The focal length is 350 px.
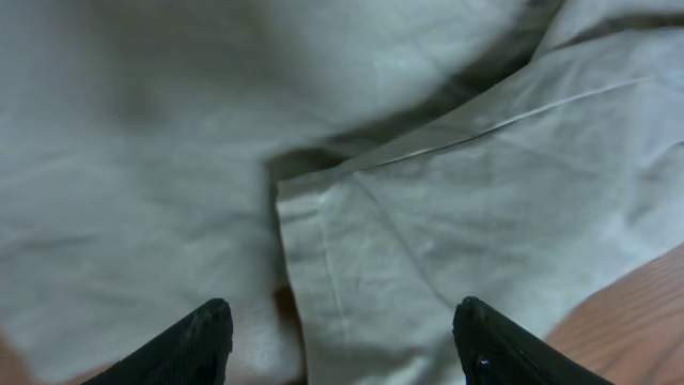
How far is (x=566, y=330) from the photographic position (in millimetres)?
248

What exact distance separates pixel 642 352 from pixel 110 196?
386mm

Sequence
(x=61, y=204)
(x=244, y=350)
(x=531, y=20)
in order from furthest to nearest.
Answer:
(x=531, y=20)
(x=244, y=350)
(x=61, y=204)

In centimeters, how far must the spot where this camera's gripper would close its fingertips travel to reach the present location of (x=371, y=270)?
8.8

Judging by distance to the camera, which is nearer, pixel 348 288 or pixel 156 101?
pixel 156 101

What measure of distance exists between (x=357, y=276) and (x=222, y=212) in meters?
0.076

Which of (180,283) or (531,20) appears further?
(531,20)

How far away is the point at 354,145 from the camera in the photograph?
0.613 ft

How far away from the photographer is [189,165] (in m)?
0.166

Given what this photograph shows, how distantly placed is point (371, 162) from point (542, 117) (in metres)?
0.104

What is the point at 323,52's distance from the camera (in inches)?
6.90

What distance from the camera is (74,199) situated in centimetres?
15.4

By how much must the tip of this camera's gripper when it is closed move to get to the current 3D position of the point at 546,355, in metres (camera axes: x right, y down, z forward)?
(0.039, -0.003, -0.030)

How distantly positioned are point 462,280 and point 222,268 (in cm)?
13.1

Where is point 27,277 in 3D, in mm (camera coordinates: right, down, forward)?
(-143, 37, 154)

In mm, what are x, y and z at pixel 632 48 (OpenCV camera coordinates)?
(173, -88, 207)

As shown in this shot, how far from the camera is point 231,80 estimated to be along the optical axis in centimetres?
16.6

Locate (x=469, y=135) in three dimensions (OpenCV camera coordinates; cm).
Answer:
(6.7, -3.1, 18.7)

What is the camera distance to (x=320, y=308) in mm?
177

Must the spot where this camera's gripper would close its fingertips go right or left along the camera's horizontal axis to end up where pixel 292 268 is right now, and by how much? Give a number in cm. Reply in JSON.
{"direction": "left", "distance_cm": 2.5}

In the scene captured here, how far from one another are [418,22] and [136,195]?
168mm

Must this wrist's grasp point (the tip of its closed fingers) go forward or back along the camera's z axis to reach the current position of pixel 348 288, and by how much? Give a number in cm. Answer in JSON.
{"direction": "forward", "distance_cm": 8.4}

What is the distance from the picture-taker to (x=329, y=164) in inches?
7.27

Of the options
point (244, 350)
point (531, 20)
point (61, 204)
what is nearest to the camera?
point (61, 204)

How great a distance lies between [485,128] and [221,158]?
13.9 centimetres

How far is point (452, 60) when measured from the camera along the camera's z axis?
0.195m
